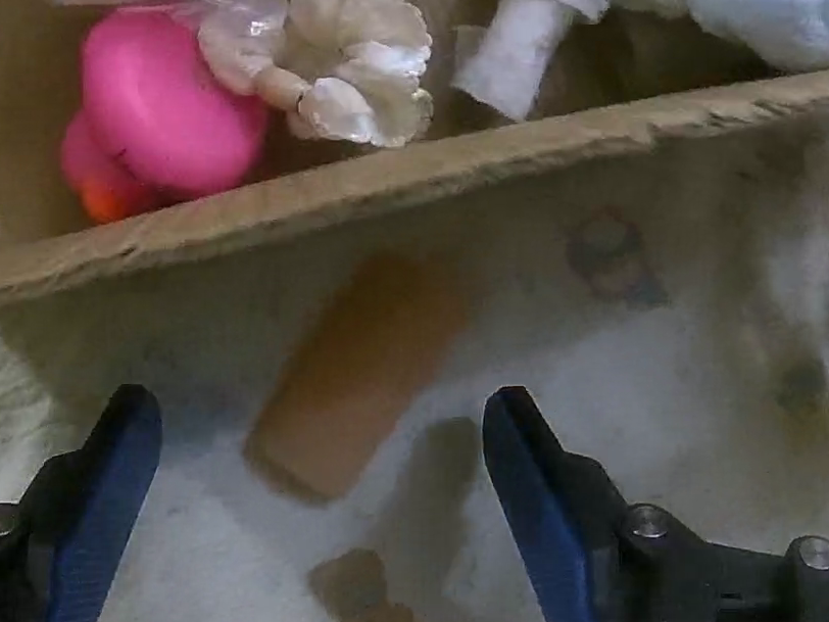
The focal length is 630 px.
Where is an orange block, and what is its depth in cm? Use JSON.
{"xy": [359, 371], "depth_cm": 12.7}
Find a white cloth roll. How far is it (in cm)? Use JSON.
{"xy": [545, 5], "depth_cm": 12.9}
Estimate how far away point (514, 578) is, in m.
0.117
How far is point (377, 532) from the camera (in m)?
0.121
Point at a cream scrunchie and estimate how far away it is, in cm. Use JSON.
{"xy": [351, 44], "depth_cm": 10.9}
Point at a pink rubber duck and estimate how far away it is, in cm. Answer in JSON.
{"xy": [155, 105], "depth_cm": 11.1}
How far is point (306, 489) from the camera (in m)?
0.123
